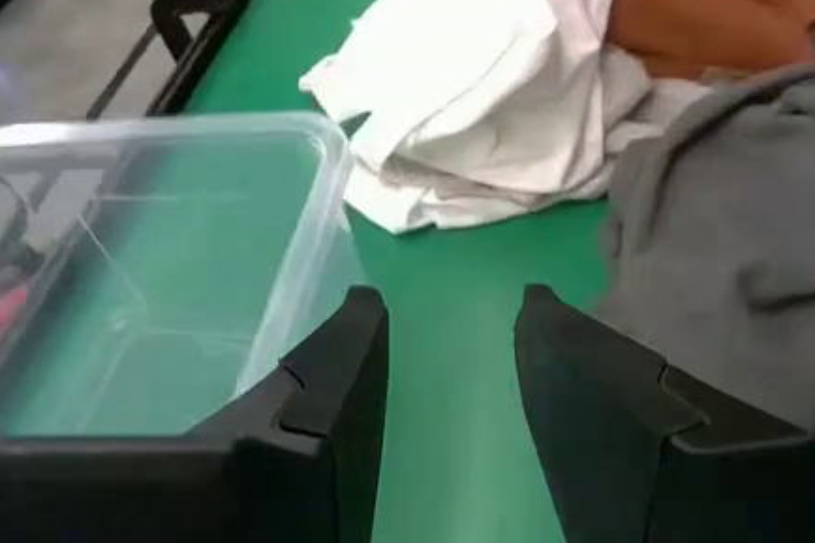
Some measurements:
1. Please state the horizontal and vertical adjustment that aligns the gripper's axis with the white towel at (491, 77). Report lengths in cm.
right: 5.2 and up: 0.3
2. Given the gripper's current pointing direction, how far ahead of the fingertips is the white towel at (491, 77)? Report lengths in cm. Just the number.
29.8
